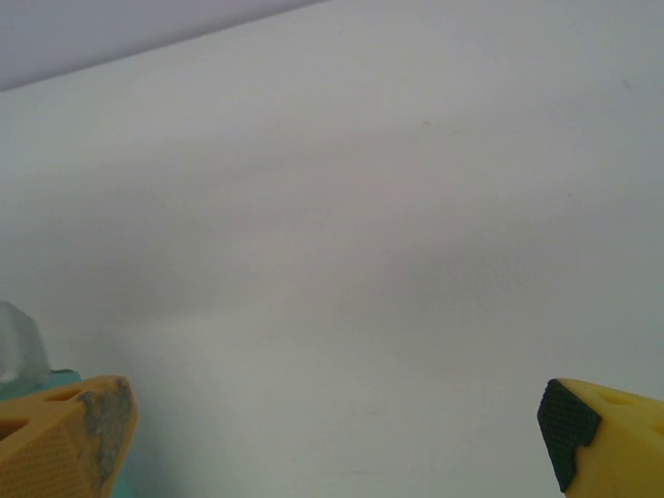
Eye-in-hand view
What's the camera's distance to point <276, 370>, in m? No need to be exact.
0.29 m
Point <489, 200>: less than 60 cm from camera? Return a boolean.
True
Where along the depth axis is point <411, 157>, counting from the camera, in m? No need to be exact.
0.35 m
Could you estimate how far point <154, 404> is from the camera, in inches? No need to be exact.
12 in
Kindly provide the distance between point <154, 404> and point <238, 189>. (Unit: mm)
194 mm
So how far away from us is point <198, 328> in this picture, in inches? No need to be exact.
13 in
